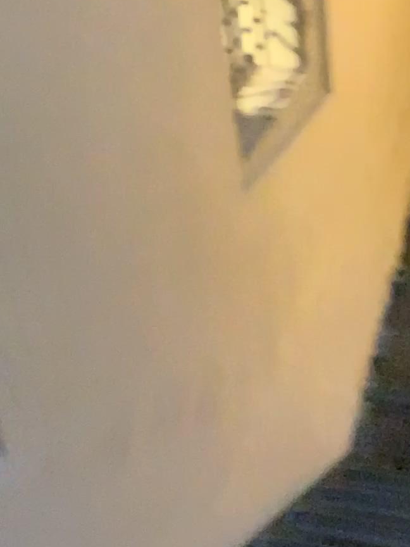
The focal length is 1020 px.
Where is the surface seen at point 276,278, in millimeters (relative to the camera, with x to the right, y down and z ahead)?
(246, 14, 3534)

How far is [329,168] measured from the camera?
409cm

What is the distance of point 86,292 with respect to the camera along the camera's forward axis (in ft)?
7.31

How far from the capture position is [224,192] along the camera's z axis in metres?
2.98

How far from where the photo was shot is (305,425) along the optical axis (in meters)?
4.00

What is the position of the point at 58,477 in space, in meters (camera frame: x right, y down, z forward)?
(-0.31, 0.42, 2.18)

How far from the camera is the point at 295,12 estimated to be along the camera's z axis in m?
3.70

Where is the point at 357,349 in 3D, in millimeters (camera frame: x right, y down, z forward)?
(692, 340, 4722)

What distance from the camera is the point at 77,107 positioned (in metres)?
2.09

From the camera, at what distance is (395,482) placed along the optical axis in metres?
3.94

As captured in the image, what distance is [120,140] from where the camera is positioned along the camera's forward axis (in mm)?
2297

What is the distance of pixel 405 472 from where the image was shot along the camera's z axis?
13.3 ft
